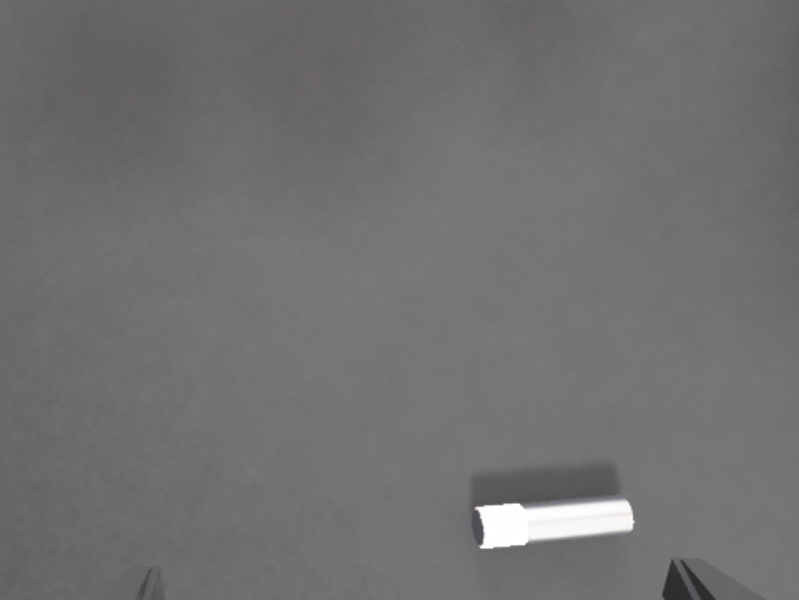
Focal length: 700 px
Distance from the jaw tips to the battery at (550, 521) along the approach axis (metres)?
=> Approximately 0.065 metres.
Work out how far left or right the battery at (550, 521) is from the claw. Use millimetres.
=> Around 45 millimetres right.
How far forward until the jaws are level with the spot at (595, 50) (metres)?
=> 0.161 metres forward.
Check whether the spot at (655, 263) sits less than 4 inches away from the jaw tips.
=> No.
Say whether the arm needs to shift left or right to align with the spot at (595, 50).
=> Right, no doubt.
